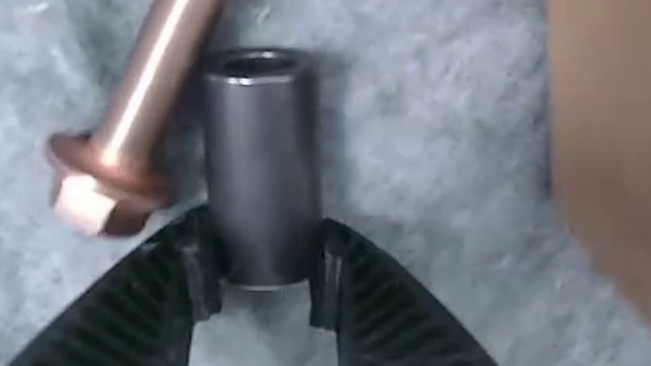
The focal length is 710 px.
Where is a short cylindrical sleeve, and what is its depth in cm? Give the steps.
Pixel: (259, 148)
Opposite edges: (258, 48), (267, 290)
Size in pixels = √((267 − 258)² + (290 − 48)²) = 242 px
Actual size ≈ 3.9 cm
Depth = focal length × actual size / size in pixels = 710 × 3.9 / 242 = 11.4 cm
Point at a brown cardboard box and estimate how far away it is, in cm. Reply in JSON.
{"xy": [626, 30], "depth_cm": 8.8}
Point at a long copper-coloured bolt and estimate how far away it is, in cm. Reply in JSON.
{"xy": [196, 13], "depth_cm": 10.3}
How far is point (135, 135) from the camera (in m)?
0.106
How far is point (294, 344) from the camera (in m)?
0.132
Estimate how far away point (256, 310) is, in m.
0.129
